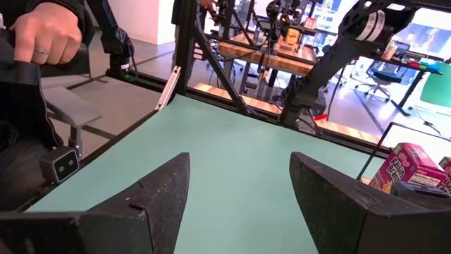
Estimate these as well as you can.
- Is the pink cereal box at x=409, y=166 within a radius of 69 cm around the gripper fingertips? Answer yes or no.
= Yes.
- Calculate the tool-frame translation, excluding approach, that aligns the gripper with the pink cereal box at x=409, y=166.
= 27.6 cm to the right / 12.7 cm down.
